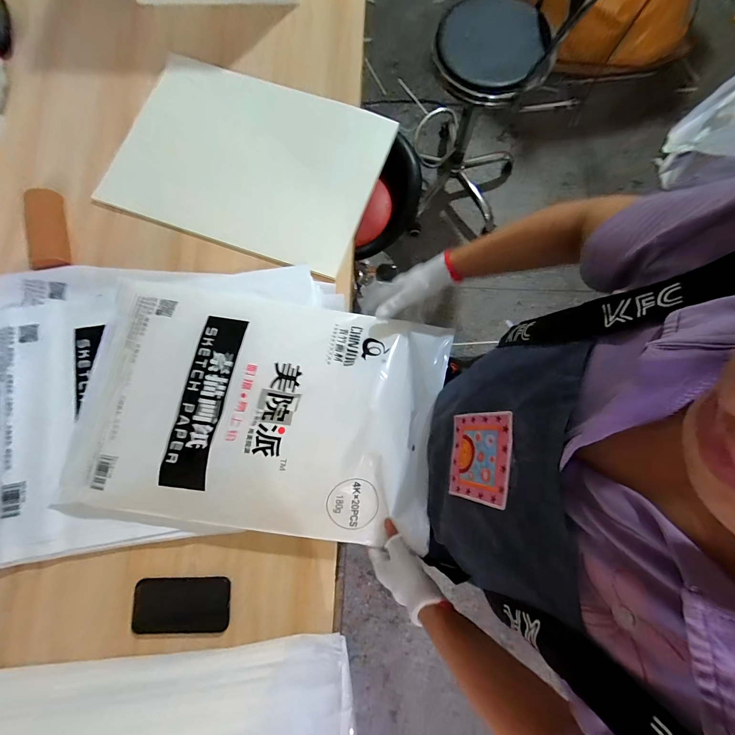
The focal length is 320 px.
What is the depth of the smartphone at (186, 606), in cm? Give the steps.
Edges: (132, 608), (230, 606)
Real span parallel to the image plane ≈ 15.7 cm
Span in the image = √((230 − 132)² + (608 − 606)²) = 98 px
Depth = focal length × real span ÷ span in the image = 320 × 15.7 ÷ 98 = 51.3 cm
